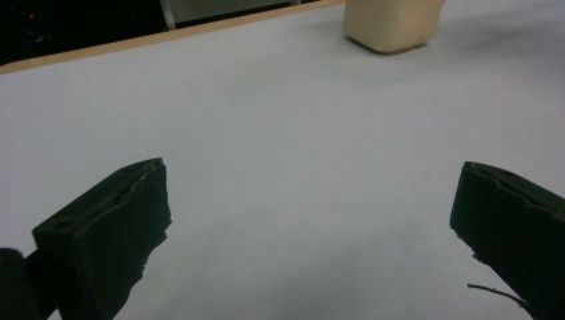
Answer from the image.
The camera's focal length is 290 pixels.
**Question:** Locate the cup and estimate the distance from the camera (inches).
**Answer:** <392, 23>, 11.1 in

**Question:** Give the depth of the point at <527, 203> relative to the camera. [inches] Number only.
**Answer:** 2.6

